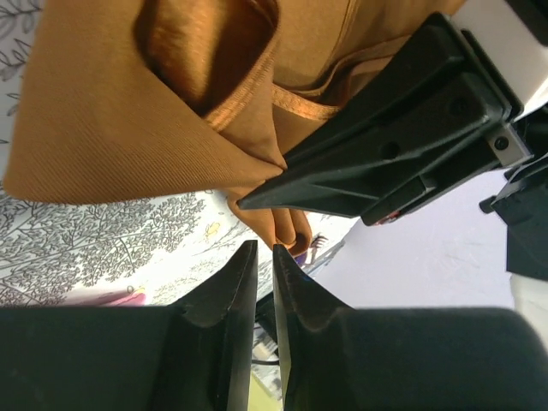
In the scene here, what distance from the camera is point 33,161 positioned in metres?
0.081

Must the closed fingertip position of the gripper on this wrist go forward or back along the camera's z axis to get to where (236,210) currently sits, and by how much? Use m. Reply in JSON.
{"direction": "forward", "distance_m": 0.053}

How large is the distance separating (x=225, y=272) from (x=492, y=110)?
0.404 feet

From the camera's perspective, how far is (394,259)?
749 mm

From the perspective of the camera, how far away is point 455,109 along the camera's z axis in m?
0.141

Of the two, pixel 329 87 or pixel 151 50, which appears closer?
pixel 151 50

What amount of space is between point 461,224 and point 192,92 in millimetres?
667

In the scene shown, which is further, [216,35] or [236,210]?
[236,210]

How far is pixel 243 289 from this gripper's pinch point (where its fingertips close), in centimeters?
5.7

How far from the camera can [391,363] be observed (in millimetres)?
30

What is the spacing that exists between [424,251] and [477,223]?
0.388 ft

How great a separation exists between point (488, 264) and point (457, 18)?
611 mm

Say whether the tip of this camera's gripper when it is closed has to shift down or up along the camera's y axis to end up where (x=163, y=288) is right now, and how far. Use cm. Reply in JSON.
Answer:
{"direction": "down", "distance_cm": 3.7}

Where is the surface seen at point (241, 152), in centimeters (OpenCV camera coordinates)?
(-1.0, -2.1, 12.6)

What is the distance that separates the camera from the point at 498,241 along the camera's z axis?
24.00 inches

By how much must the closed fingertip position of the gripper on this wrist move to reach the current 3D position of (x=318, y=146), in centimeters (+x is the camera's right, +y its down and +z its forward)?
(2.7, -5.0, 2.2)

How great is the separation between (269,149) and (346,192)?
6.2 centimetres

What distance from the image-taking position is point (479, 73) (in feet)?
0.460

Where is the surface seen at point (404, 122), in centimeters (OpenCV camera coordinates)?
(6.3, -4.0, 15.3)

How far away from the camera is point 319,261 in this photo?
751 mm

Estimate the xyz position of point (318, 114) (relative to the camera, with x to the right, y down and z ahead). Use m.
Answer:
(0.025, -0.046, 0.163)

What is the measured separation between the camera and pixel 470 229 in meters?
0.632

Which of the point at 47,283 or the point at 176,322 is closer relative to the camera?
the point at 176,322

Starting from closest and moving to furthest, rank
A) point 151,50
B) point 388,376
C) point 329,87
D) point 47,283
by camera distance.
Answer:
point 388,376 < point 151,50 < point 47,283 < point 329,87

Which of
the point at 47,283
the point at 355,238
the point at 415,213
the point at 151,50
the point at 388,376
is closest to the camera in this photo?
the point at 388,376

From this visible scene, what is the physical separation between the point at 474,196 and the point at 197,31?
25.80 inches

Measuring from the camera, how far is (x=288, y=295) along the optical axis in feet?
0.284
